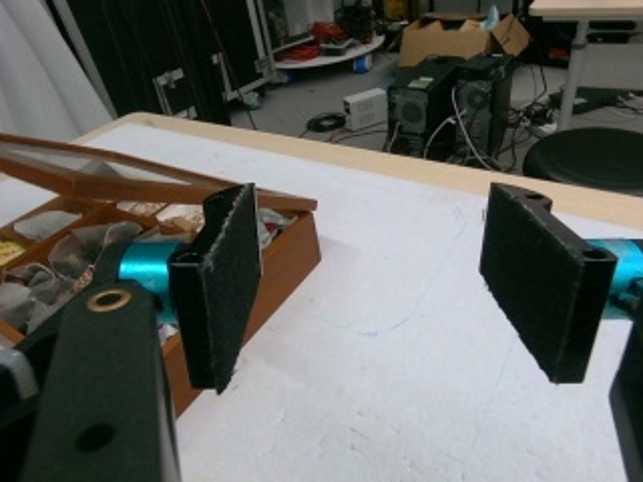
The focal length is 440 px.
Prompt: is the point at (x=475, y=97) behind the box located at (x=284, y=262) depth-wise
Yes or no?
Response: Yes.

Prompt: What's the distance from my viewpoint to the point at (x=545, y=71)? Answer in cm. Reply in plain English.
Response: About 249.7 centimeters.

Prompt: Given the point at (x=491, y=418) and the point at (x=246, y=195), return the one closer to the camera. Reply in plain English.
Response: The point at (x=246, y=195) is in front.

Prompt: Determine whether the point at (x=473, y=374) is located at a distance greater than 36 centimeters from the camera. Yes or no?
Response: No.

